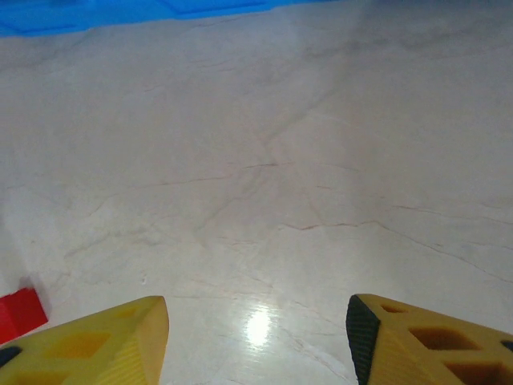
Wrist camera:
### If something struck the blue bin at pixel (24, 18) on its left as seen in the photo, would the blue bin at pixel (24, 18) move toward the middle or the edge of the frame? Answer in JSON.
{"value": "the middle"}

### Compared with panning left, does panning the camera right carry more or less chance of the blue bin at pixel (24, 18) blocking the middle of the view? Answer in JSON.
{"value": "less"}

